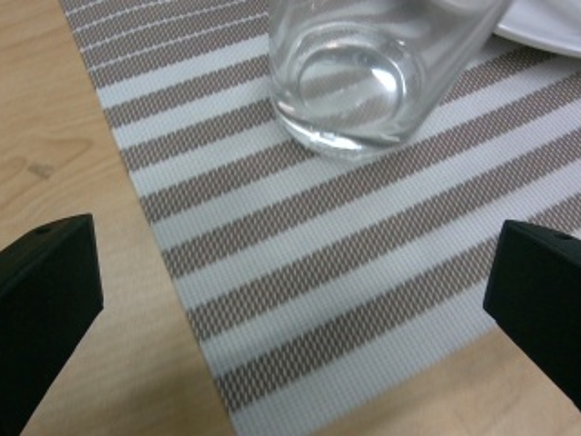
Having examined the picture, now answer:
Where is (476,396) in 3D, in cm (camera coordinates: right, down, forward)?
(5.7, 5.5, 12.7)

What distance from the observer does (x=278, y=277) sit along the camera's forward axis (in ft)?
0.443

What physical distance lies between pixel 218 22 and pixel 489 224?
14.4 cm

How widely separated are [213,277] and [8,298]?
7.8 centimetres

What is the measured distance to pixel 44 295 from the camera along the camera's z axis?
6.7cm

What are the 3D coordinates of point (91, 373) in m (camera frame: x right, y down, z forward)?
(-0.062, 0.048, 0.117)

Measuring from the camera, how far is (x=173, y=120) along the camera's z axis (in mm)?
156

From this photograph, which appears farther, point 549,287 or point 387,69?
point 387,69

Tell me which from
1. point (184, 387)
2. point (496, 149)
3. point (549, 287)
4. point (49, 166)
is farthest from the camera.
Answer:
point (496, 149)

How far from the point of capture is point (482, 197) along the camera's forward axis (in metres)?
0.156

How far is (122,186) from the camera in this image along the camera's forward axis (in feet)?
0.468

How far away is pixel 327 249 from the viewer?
0.462 ft

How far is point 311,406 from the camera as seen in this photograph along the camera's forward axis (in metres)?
0.120

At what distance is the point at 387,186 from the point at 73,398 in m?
0.129

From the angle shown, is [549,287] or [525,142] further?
[525,142]

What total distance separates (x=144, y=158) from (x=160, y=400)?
3.41 inches

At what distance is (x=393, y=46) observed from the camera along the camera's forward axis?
0.183 metres

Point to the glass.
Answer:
(371, 77)
